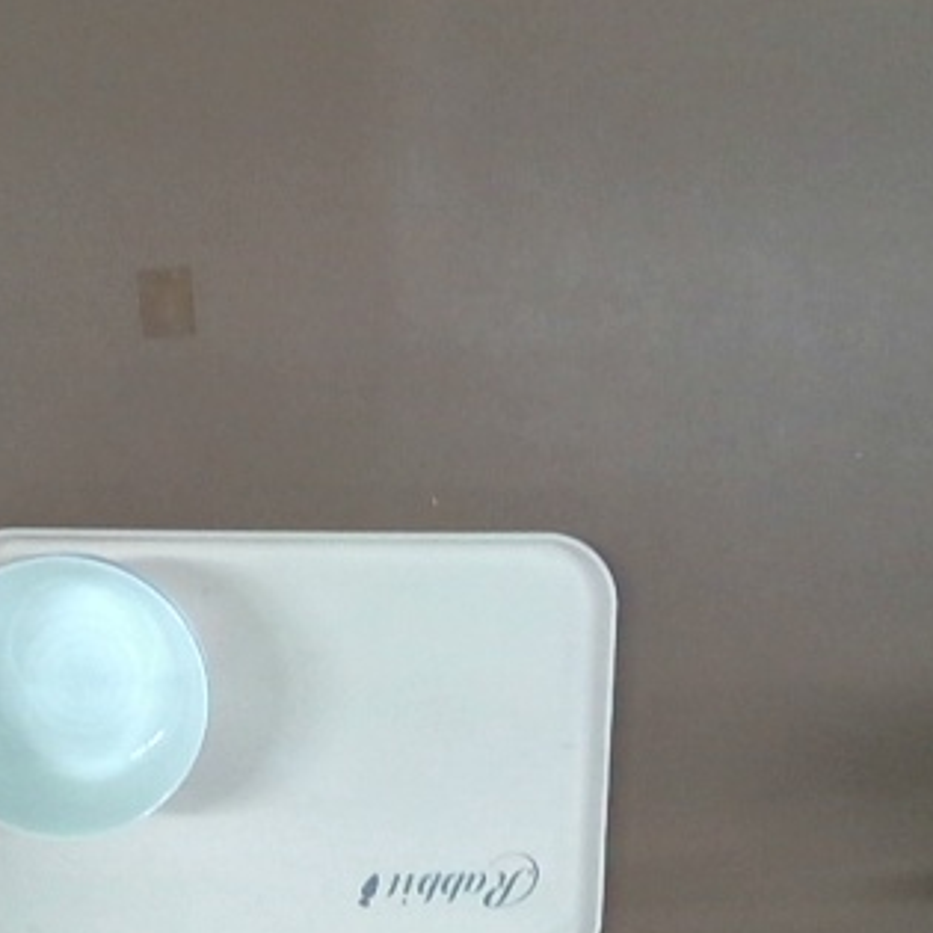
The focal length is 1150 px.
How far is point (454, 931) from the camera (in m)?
0.556
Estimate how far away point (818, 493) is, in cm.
53.8
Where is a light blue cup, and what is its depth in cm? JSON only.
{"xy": [63, 697], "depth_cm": 51.3}
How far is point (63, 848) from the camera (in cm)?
53.8
